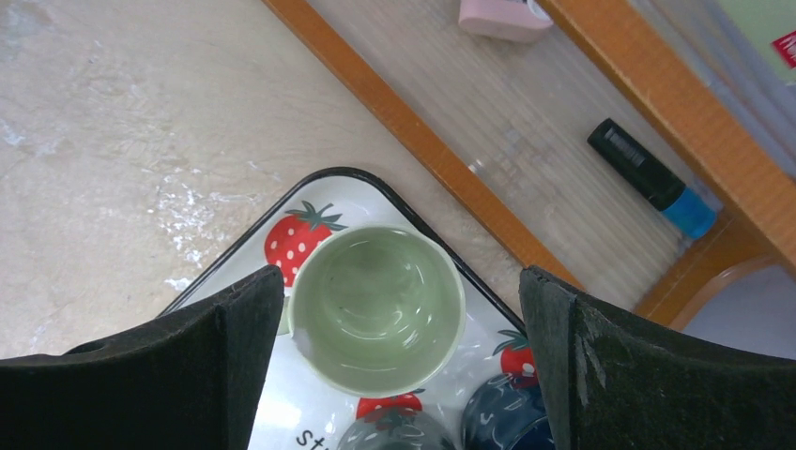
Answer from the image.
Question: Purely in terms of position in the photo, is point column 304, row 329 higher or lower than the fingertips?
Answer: lower

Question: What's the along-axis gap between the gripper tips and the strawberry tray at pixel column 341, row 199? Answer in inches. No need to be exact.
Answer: 4

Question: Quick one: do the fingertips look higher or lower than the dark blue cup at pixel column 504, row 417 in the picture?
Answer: higher

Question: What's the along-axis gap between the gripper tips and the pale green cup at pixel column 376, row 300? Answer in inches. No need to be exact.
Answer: 2

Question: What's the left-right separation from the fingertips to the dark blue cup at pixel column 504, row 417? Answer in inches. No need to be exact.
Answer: right by 2

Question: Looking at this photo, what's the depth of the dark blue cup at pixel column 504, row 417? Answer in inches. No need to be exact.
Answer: 9

